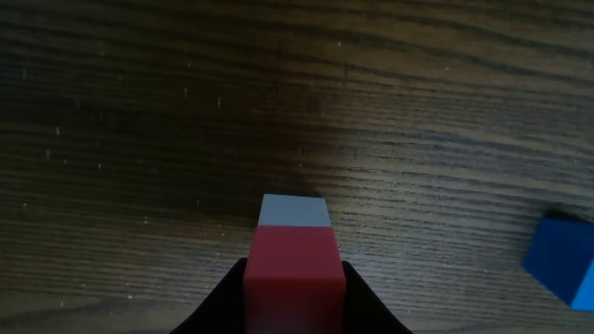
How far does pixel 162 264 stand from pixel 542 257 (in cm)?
16.6

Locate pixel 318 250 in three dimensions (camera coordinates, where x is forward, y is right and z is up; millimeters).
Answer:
(87, 8, -24)

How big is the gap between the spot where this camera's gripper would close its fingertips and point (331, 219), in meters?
0.040

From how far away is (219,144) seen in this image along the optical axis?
0.120 m

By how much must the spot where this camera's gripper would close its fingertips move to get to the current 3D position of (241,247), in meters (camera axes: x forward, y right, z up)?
(0.037, -0.022, 0.000)

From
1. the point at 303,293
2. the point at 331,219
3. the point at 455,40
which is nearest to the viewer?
the point at 303,293

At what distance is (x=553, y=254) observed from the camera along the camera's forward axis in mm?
123

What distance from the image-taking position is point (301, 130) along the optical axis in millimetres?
118

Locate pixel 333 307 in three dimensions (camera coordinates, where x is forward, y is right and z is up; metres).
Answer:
(0.077, 0.011, -0.036)

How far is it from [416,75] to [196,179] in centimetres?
9.5

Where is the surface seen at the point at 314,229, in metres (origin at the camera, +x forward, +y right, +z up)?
(0.098, 0.008, -0.020)

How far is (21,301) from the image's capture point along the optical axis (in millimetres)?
141

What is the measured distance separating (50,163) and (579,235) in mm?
214

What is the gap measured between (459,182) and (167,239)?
128 millimetres

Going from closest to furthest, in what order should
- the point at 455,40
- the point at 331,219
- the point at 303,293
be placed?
1. the point at 303,293
2. the point at 455,40
3. the point at 331,219

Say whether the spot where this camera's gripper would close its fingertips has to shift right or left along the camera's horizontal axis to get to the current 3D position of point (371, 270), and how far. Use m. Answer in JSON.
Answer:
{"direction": "right", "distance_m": 0.037}

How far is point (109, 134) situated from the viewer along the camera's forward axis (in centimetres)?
11.8

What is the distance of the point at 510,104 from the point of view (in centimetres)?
11.6

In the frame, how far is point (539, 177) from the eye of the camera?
0.126 meters

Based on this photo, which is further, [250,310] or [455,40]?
[455,40]

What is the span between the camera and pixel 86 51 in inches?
4.30

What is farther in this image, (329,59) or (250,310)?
(329,59)

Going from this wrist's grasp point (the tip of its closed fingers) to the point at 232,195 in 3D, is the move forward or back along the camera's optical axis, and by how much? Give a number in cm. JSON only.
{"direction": "forward", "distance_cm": 3.0}

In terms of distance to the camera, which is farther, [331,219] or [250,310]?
[331,219]

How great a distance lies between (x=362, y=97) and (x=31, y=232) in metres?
0.152

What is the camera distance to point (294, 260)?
0.271 feet
